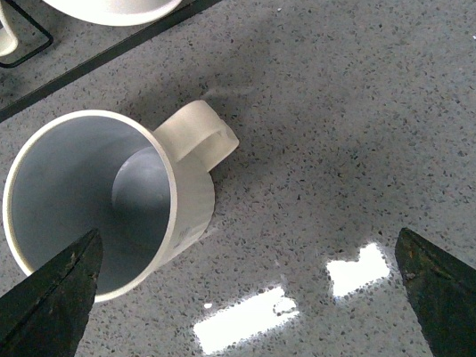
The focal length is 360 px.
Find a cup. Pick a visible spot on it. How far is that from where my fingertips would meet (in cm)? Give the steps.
Where the fingertips would meet: pixel (241, 237), depth ≈ 10.0 cm
Cup: pixel (93, 170), depth ≈ 21.4 cm
Ahead = object depth − fingertip depth = 21.4 − 10.0 = 11.4 cm
Right of the fingertips ≈ -8.1 cm
Down from the fingertips ≈ -1.5 cm
Straight-line distance = √(ahead² + right² + down²) = √(11.4² + (-8.1)² + (-1.5)²) = 14.1 cm
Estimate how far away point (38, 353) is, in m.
0.07
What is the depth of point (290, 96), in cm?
23.3
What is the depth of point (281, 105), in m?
0.23
